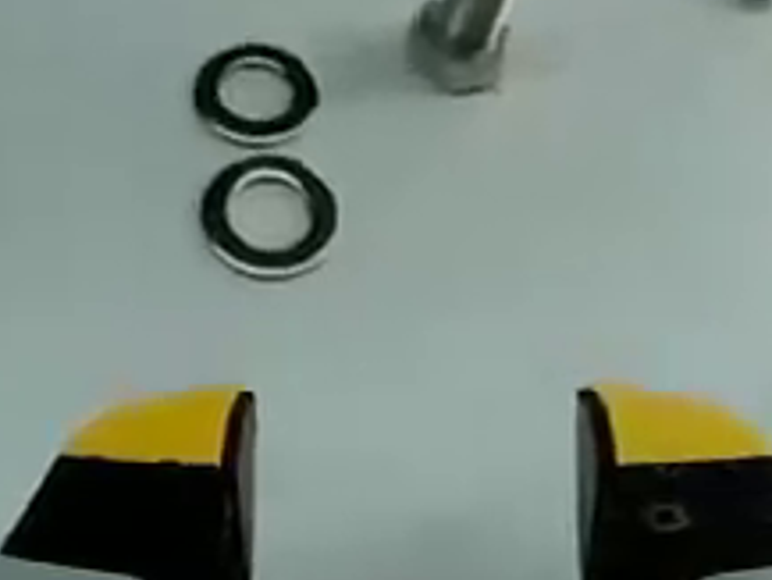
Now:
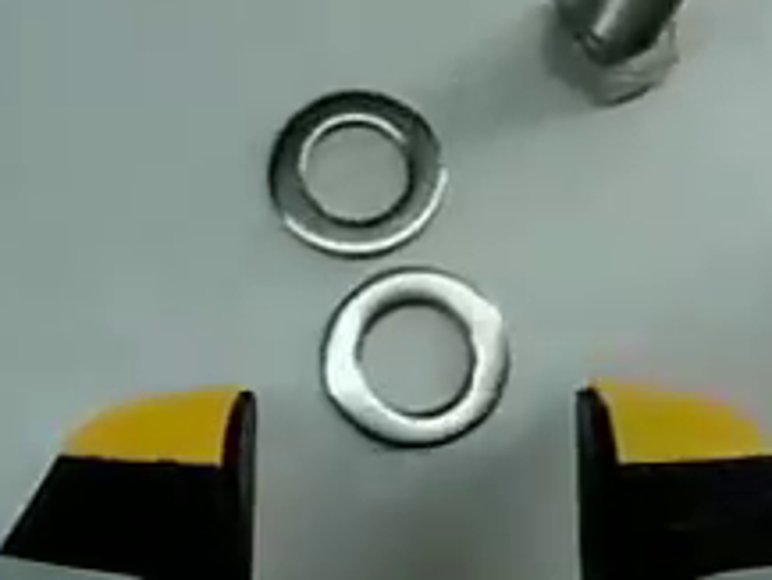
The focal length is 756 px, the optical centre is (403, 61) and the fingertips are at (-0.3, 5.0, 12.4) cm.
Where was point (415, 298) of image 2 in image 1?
[279, 177]
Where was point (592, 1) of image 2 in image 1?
[444, 14]
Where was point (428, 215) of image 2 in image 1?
[301, 128]
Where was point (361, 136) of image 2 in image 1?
[263, 74]
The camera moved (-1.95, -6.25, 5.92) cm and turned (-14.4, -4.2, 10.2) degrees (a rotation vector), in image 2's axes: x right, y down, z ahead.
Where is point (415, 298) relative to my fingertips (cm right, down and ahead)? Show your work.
In image 1: (279, 177)
Lens distortion: small
Without the rotation = (279, 177) rotated by (14.4, 4.2, -10.2) degrees = (342, 1)
Disparity in y = 1 - 298 = -297 px
Pixels from centre = 1 - 61 = -60 px
Depth = (focal length * move down - pixels from centre * move ahead) / disparity = (756 * (-6.25) - (-60) * 5.92) / (-297) = (-4725 - (-355.2)) / (-297) = -4369.8 / (-297) = 14.7 cm
Right of the camera ≈ 0.2 cm
Down from the camera ≈ 4.8 cm
From the fingertips = (right, down, depth) - fingertips = (0.2, 4.8, 14.7) - (-0.3, 5.0, 12.4) = (0.5, -0.2, 2.3) cm
Between the fingers? no
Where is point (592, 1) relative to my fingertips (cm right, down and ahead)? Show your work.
In image 1: (444, 14)
Lens distortion: small
Without the rotation = (444, 14) rotated by (14.4, 4.2, -10.2) degrees = (476, -196)
Disparity in y = -196 - 1 = -197 px
Pixels from centre = -196 - 61 = -257 px
Depth = (focal length * move down - pixels from centre * move ahead) / disparity = (756 * (-6.25) - (-257) * 5.92) / (-197) = (-4725 - (-1521.44)) / (-197) = -3203.56 / (-197) = 16.3 cm
Right of the camera = (x - centre x) * depth / focal length = (592 - 403) * 16.3 / 756 = 4.1 cm
Down from the camera = (y - centre y) * depth / focal length = (1 - 61) * 16.3 / 756 = -1.3 cm
From the fingertips = (right, down, depth) - fingertips = (4.1, -1.3, 16.3) - (-0.3, 5.0, 12.4) = (4.4, -6.3, 3.9) cm
Between the fingers? no
